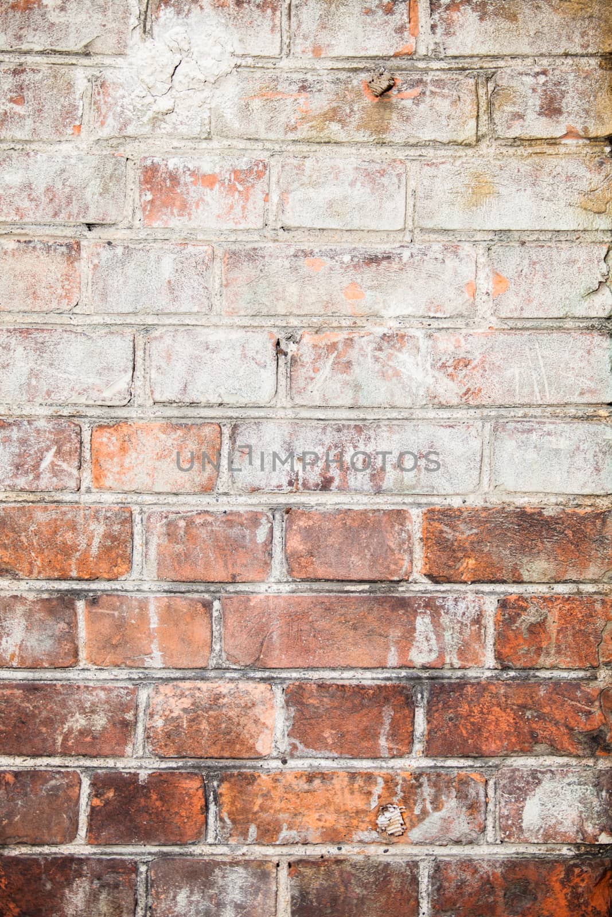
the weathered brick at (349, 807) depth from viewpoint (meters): 0.88
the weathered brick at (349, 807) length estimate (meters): 0.23
